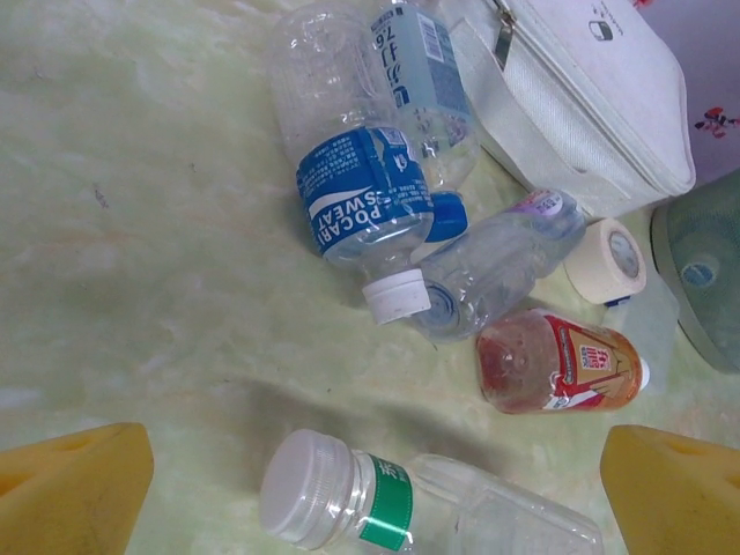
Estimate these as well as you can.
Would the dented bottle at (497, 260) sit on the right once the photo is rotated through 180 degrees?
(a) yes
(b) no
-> b
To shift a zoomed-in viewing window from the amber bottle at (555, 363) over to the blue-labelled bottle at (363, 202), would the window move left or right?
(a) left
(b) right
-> a
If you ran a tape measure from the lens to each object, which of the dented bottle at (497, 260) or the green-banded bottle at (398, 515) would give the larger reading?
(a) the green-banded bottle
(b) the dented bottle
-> b
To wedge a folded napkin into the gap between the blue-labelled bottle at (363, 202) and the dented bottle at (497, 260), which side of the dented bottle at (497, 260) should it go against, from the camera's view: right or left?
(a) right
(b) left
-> b
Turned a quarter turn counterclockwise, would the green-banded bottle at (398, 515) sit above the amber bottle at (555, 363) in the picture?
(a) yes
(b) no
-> b
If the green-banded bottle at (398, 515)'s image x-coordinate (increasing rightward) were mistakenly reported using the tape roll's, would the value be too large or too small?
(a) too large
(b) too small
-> a
